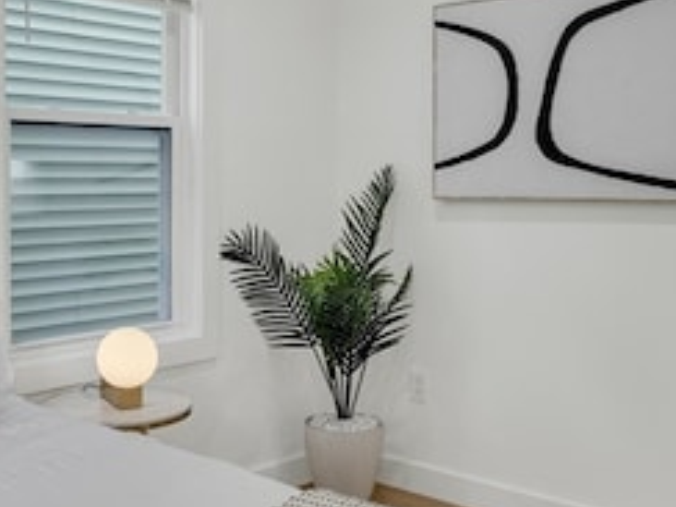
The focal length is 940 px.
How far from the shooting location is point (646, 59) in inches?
124

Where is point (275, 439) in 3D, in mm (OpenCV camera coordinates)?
(-256, 733, 3819)

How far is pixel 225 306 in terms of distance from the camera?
3.56 m

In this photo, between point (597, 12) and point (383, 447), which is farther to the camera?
point (383, 447)

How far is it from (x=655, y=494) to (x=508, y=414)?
0.57m

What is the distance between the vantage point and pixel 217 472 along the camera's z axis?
2.03m

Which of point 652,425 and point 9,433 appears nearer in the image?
point 9,433

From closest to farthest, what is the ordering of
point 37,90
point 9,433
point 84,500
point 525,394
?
point 84,500, point 9,433, point 37,90, point 525,394

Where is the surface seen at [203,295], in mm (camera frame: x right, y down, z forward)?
(-498, 147, 3448)

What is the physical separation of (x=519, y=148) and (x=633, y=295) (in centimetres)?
65

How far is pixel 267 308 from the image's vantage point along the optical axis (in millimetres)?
3653

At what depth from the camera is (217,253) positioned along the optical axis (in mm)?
3491

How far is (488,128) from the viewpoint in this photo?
3.53m

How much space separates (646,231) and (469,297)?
739mm

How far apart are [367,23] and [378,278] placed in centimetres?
109

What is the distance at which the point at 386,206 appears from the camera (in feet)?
12.7

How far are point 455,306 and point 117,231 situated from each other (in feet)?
4.40

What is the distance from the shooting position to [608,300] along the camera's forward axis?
3.35m

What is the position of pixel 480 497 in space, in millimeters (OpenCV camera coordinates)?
(536, 919, 3713)

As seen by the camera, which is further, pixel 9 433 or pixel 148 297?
pixel 148 297

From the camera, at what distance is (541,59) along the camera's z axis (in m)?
3.36

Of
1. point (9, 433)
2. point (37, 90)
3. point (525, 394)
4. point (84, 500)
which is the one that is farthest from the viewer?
point (525, 394)

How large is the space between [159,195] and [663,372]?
1.85 metres
